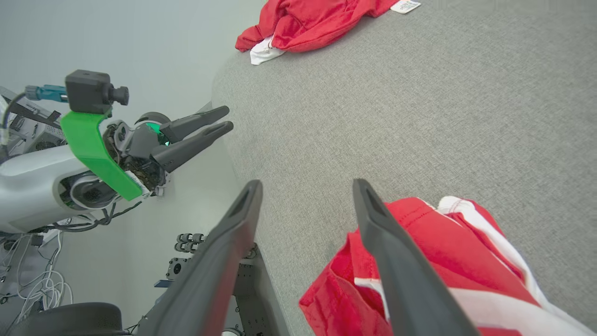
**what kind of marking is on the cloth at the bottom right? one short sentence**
it has white stripes on red fabric.

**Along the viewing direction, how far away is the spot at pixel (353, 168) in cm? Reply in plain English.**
The depth of the spot at pixel (353, 168) is 23.9 cm.

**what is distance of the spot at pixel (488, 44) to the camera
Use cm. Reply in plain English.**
The z-distance from the camera to the spot at pixel (488, 44) is 22.8 cm.

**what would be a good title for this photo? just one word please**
laundry

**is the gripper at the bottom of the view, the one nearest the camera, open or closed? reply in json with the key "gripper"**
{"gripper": "open"}

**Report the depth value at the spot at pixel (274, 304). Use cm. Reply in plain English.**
Relative to the camera, the spot at pixel (274, 304) sits at a depth of 26.1 cm.

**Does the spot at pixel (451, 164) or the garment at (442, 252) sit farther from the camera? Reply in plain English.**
Out of the spot at pixel (451, 164) and the garment at (442, 252), the one further from the camera is the spot at pixel (451, 164).

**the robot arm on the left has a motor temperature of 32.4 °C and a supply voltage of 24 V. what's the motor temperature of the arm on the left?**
32.4 °C

